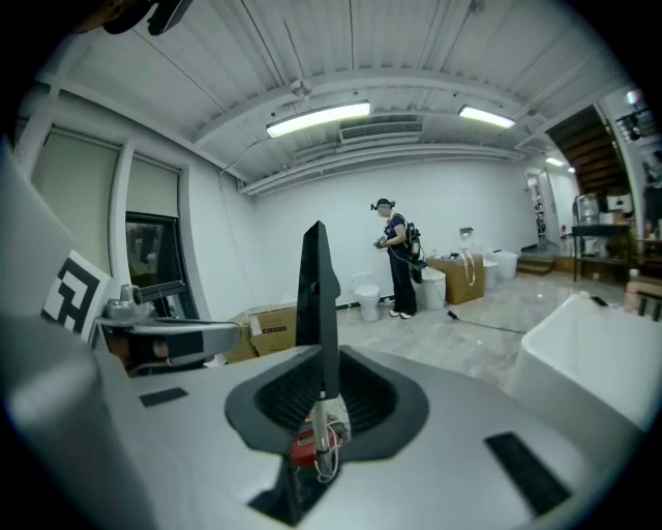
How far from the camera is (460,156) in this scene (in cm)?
214.7

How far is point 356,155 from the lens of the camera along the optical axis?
210.9 cm

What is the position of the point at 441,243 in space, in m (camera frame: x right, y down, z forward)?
(1.966, -0.431, 2.477)

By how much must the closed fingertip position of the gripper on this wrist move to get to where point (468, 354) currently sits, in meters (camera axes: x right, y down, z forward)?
(1.167, 0.691, 0.873)

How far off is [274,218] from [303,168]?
42.03 inches

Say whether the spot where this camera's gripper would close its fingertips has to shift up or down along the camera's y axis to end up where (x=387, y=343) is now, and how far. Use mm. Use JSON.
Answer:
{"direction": "down", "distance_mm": 757}

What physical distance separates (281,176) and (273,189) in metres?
0.462

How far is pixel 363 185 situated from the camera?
2546mm

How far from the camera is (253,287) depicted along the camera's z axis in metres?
2.391

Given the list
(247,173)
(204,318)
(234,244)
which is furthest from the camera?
(247,173)

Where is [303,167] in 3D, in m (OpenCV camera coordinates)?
(-0.454, -1.582, 2.191)

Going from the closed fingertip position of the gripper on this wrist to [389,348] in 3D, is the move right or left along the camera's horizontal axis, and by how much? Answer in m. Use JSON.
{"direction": "right", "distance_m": 0.587}

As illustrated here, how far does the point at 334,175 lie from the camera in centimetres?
258.0

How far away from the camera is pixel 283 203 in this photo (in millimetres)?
2720

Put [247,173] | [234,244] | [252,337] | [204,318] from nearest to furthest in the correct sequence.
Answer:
[252,337], [204,318], [234,244], [247,173]

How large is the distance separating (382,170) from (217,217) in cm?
278.4

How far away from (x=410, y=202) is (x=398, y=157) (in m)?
0.860

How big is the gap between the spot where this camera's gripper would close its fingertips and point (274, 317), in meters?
1.309

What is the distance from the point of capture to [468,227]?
7.805 feet

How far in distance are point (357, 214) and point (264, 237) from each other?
5.827 feet

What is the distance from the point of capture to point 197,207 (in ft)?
4.828

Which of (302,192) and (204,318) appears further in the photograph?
(302,192)

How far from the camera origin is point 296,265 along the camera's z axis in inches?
109.77

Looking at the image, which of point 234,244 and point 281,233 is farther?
point 281,233

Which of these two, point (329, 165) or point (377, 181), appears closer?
point (329, 165)

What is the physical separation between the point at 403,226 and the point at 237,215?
250.3 centimetres

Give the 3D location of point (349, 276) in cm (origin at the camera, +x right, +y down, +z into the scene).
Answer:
(29.2, 16.3, 271.0)
